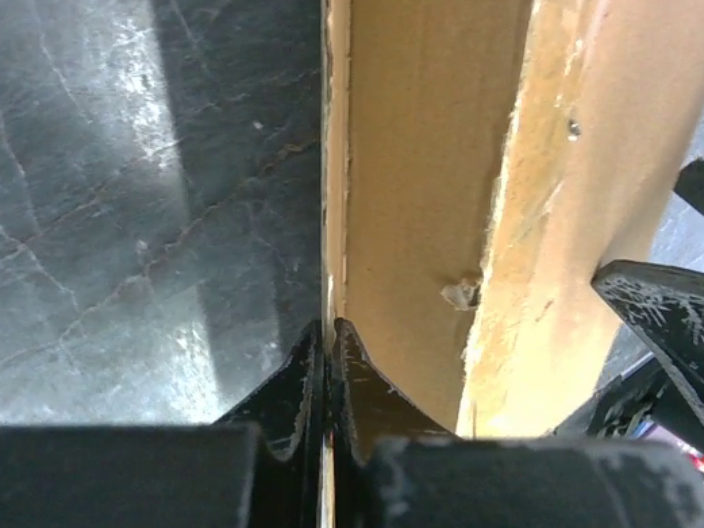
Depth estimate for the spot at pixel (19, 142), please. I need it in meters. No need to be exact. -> 0.10 meters
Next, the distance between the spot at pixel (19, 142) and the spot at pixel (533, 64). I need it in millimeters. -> 96 millimeters
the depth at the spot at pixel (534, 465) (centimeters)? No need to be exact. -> 3 centimeters
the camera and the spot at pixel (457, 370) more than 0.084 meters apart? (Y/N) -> Y
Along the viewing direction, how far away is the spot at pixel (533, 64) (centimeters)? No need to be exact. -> 10 centimeters
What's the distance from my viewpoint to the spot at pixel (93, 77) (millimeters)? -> 100 millimeters
